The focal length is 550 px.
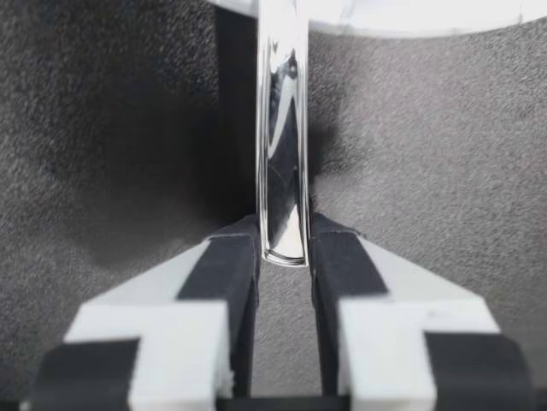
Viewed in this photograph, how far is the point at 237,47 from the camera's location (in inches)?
5.28

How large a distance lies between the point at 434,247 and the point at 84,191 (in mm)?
109

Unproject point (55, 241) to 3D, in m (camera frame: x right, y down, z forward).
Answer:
(-0.065, 0.011, 0.150)

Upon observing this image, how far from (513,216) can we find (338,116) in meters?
0.072

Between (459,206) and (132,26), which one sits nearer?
(132,26)

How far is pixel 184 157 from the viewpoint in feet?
0.477

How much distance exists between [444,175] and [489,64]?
0.035 m

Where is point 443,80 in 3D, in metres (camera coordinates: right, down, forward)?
(0.042, -0.034, 0.151)

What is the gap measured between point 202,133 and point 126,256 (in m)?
0.043

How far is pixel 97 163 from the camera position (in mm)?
142

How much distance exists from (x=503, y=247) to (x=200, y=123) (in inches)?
4.35

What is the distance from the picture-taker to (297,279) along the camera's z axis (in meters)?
0.172

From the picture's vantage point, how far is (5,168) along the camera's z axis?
138 mm

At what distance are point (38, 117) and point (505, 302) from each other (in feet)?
0.538

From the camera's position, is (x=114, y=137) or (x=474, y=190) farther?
(x=474, y=190)

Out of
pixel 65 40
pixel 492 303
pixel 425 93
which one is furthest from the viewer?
pixel 492 303

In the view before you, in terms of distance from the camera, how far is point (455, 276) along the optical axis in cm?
18.7

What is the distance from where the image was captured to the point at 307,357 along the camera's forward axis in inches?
7.43

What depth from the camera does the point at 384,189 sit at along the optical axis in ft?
0.539

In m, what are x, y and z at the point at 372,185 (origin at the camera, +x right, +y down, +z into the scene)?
(0.024, -0.005, 0.163)

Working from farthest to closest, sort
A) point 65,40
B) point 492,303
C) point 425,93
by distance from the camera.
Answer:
1. point 492,303
2. point 425,93
3. point 65,40

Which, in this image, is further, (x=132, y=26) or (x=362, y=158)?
(x=362, y=158)

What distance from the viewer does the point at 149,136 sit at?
14.1 centimetres
